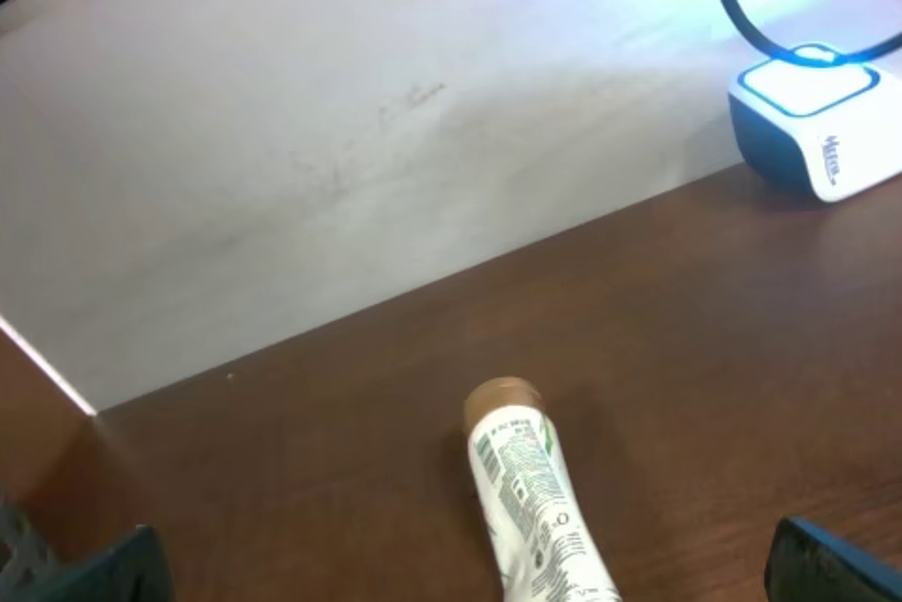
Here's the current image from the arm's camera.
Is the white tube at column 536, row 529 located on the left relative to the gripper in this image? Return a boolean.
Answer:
False
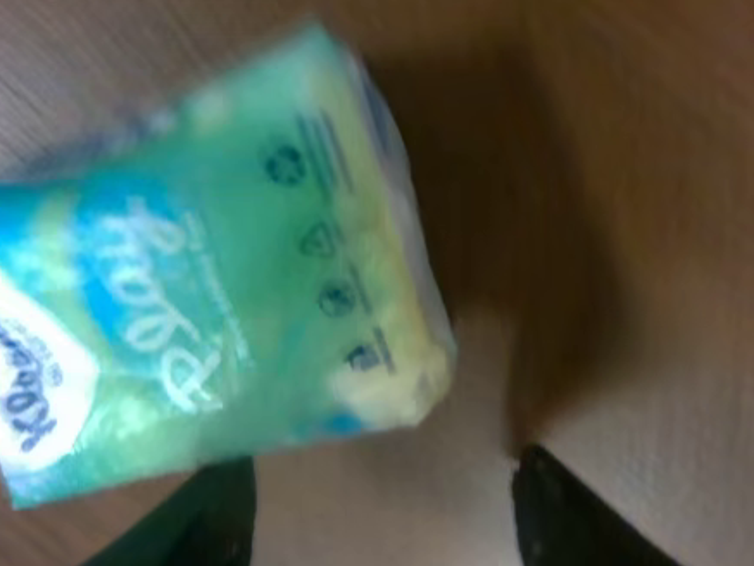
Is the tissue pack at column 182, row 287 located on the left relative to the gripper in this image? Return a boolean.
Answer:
True
